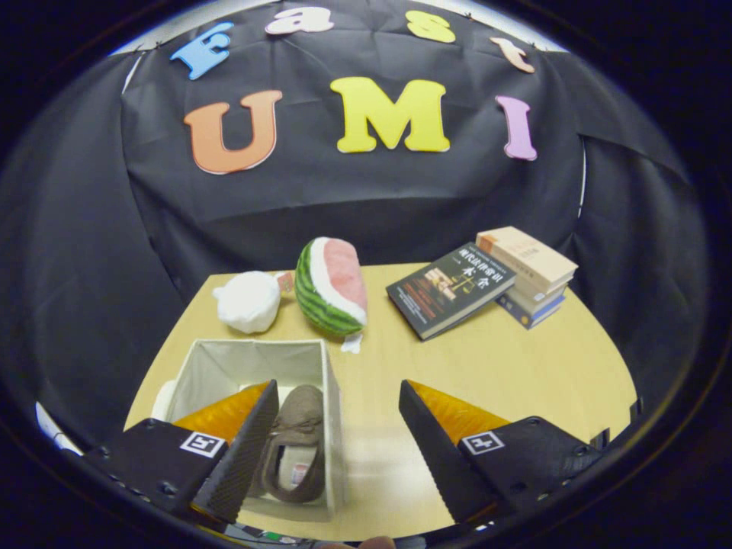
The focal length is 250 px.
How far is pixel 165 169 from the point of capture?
0.542 meters

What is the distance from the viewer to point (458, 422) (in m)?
0.088

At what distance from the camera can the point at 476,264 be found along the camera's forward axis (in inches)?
21.30

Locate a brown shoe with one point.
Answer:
(298, 443)

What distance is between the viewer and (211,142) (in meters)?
0.543

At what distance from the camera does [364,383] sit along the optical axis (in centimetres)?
38.6

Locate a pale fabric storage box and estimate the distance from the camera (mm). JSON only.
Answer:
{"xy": [210, 366], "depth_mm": 296}

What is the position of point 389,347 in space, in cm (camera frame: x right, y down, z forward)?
(4.8, 16.4, 46.6)

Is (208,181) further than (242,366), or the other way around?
(208,181)

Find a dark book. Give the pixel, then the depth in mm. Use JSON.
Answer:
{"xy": [450, 289], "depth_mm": 515}

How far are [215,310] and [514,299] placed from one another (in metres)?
0.769

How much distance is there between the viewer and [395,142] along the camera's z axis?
24.79 inches

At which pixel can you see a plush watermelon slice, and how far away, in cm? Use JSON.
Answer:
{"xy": [332, 287], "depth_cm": 45.3}

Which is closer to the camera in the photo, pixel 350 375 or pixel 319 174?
pixel 350 375

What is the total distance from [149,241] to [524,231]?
4.804 ft

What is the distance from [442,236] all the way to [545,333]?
49.8 centimetres

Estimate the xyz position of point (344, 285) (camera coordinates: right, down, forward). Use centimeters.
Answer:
(-4.1, 2.4, 46.4)

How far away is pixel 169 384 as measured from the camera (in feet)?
1.079

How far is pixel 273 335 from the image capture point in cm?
49.7

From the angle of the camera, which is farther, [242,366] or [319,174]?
[319,174]

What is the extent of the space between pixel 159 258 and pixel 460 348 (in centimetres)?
103.4
